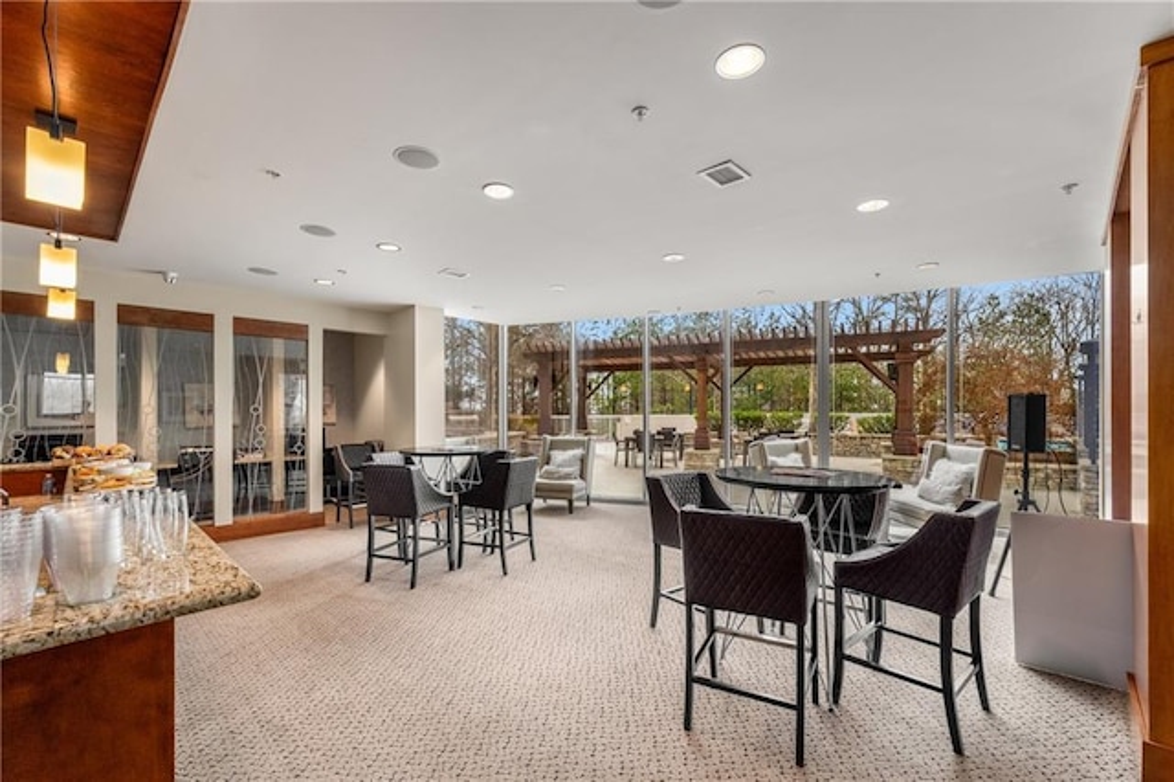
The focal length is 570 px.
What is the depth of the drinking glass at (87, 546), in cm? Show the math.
Endpoints: (82, 500), (82, 605)
Actual size ≈ 23.5 cm
Size in pixels = 605 - 500 = 105 px
Depth = focal length * actual size / size in pixels = 570 * 23.5 / 105 = 127.6 cm
